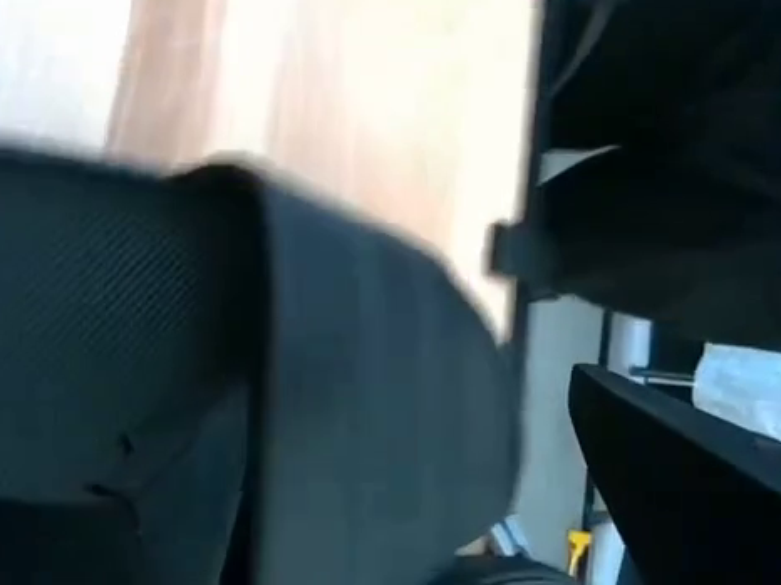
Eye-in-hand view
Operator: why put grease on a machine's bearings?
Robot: It cuts friction and wear between the moving parts.
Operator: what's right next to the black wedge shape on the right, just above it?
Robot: a crumpled whitish thing
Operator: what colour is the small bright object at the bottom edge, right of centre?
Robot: yellow
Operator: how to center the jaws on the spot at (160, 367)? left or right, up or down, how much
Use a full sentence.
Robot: The offset is 5.1 cm to the left and 0.3 cm up.
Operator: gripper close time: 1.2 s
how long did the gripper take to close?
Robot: 1.2 s
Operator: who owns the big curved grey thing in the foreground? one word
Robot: unknown
